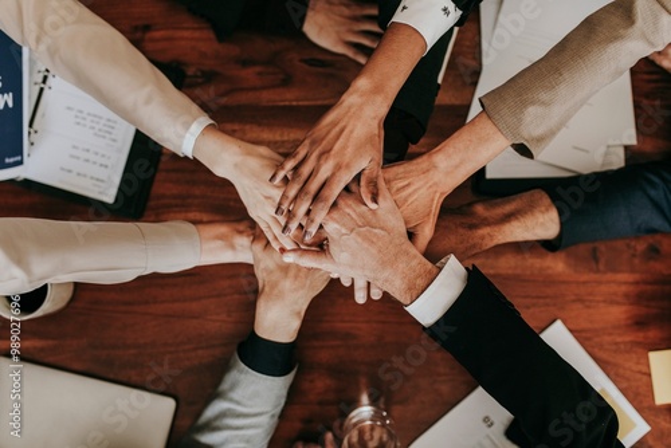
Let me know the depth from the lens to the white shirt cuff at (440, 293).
1104 millimetres
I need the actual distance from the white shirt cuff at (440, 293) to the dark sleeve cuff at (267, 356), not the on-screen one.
237 millimetres
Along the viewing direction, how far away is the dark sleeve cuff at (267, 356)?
1148 millimetres
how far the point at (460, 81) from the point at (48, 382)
701 millimetres
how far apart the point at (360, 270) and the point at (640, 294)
382 millimetres
